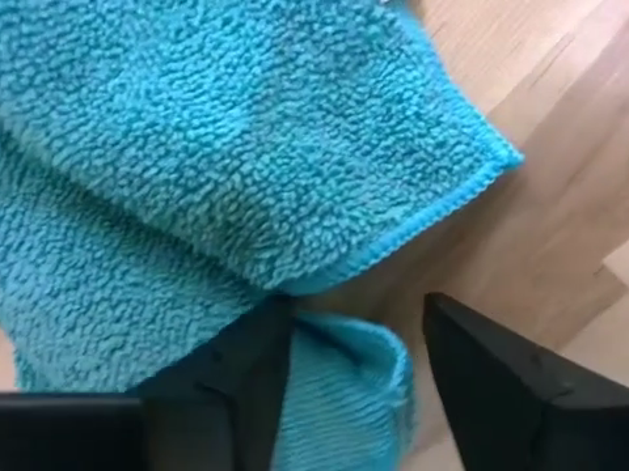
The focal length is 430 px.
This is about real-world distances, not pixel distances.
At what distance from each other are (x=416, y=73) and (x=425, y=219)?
33 millimetres

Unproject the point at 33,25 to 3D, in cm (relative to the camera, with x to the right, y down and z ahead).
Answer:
(-6.0, -4.5, 9.1)

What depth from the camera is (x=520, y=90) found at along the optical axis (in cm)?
10.0

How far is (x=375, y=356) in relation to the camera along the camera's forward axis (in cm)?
10.4

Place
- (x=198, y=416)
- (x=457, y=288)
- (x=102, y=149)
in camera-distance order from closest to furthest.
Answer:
(x=198, y=416)
(x=102, y=149)
(x=457, y=288)

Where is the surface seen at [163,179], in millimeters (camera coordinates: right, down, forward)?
(-33, -12, 92)

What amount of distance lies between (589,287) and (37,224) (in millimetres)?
138

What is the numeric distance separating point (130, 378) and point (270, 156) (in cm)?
6.4

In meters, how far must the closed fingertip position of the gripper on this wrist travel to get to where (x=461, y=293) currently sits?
0.027

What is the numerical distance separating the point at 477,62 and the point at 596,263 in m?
0.058

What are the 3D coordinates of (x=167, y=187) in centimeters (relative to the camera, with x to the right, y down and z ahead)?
(-3.2, -1.0, 9.3)

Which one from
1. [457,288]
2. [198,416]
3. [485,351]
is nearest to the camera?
[198,416]

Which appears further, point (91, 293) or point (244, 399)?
point (91, 293)

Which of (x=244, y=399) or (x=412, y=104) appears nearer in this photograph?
(x=244, y=399)

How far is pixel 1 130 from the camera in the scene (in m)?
0.104

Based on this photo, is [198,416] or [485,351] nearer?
[198,416]

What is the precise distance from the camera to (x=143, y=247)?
0.105m

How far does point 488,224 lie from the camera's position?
10.8 centimetres

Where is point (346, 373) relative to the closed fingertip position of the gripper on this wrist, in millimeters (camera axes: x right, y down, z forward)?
(-5, 16, 0)

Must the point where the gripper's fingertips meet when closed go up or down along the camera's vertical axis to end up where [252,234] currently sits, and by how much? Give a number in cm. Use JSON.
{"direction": "up", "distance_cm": 2.0}

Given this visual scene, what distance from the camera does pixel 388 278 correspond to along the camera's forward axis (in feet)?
0.383

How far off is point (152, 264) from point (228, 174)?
32 millimetres

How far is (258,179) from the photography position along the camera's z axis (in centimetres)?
9.2

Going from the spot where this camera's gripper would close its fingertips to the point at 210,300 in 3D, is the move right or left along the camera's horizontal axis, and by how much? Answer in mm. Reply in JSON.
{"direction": "left", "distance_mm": 38}

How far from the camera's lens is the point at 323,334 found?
10.9 centimetres

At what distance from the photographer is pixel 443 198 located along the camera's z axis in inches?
3.73
